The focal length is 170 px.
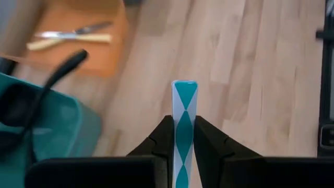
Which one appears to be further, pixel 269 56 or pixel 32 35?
pixel 32 35

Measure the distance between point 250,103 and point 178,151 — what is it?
1.067ft

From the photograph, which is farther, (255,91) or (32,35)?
(32,35)

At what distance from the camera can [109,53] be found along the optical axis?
373 mm

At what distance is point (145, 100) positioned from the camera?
1.267 ft

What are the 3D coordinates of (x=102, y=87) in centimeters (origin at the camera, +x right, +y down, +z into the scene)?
(-15.4, -1.8, 39.8)

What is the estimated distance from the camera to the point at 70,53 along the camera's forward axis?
0.424m

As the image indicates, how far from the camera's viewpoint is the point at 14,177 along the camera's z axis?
0.301 m

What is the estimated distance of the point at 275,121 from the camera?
36.1cm

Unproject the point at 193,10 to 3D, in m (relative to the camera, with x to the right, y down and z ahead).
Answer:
(0.065, -0.223, 0.440)

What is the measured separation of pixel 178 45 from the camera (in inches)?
16.41

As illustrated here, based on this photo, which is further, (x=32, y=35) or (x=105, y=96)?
(x=32, y=35)

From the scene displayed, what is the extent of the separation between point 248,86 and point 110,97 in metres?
0.317

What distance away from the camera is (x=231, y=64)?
39.8cm

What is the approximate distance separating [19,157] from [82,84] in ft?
0.636

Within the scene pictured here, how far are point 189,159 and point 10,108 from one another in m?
0.441

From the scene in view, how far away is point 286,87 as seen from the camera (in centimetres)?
37.8

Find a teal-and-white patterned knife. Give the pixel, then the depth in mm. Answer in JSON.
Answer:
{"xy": [184, 130], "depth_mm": 99}
